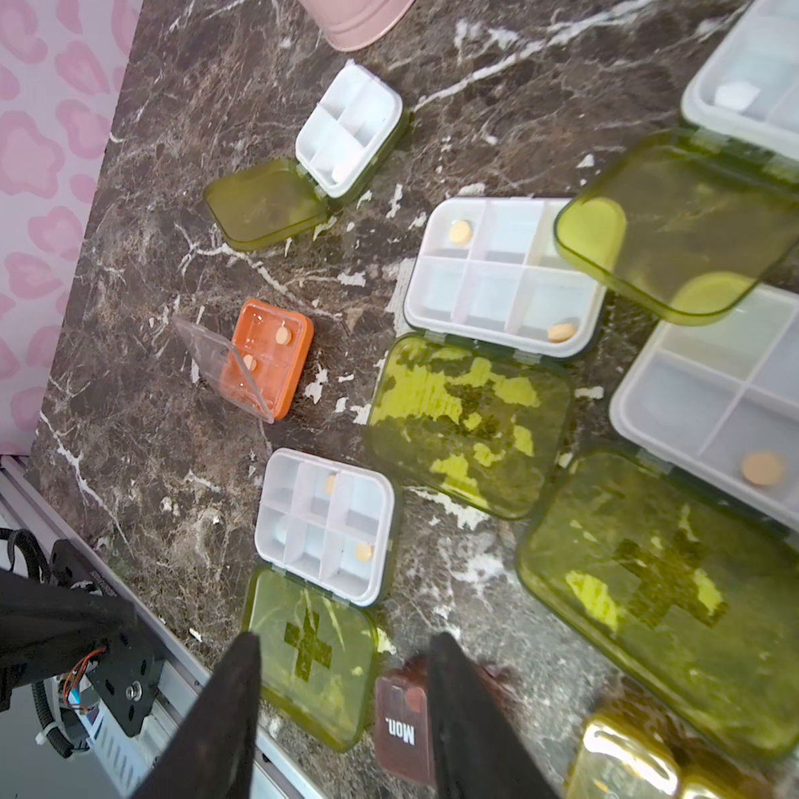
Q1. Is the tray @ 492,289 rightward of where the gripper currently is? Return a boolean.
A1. true

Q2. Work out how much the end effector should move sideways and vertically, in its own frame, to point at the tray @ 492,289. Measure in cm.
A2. right by 7.2 cm, up by 3.6 cm

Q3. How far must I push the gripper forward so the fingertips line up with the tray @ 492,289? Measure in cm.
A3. approx. 15.2 cm

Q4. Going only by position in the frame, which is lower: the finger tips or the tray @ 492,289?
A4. the finger tips

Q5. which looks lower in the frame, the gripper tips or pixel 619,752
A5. pixel 619,752

